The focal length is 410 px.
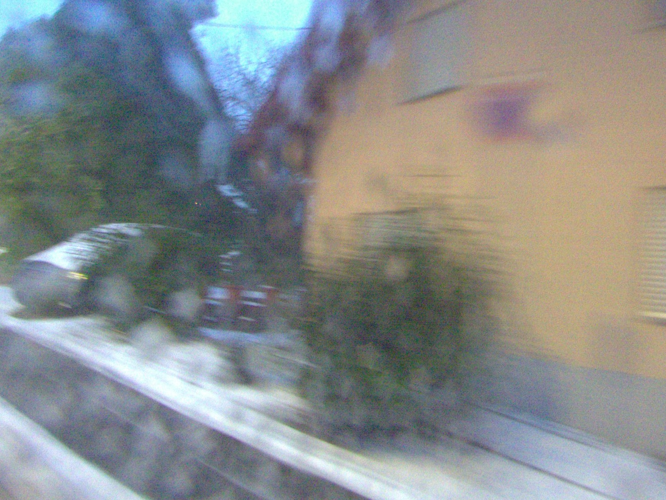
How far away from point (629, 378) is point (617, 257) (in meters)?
1.13

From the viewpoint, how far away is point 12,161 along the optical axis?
863 cm

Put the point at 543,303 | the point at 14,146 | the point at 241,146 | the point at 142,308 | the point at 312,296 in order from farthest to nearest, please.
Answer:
the point at 14,146
the point at 241,146
the point at 142,308
the point at 543,303
the point at 312,296

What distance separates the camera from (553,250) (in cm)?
448

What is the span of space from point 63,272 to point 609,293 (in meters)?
7.24

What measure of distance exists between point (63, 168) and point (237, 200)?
4.67 metres

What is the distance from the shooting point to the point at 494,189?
5023 millimetres

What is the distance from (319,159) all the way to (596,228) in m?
4.45

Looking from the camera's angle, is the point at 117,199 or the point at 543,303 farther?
the point at 117,199

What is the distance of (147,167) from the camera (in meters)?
11.0

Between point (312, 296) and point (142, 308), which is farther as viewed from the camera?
point (142, 308)

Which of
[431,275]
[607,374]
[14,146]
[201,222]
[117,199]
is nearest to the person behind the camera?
[431,275]

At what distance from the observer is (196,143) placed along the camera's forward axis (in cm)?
1151

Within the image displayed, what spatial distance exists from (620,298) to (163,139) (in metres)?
10.7

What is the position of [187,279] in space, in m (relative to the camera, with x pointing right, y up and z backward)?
(-2.13, -0.42, -6.05)

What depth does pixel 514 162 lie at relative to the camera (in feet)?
8.54

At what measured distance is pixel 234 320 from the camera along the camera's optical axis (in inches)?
340

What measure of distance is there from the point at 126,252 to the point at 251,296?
4.89 m

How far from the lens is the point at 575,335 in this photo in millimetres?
4245

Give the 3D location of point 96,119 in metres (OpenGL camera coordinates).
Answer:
(-5.89, 3.12, -10.40)

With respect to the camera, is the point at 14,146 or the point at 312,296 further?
the point at 14,146

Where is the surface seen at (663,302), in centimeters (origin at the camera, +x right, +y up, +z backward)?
(310, -48, -380)

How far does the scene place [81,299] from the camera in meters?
6.36
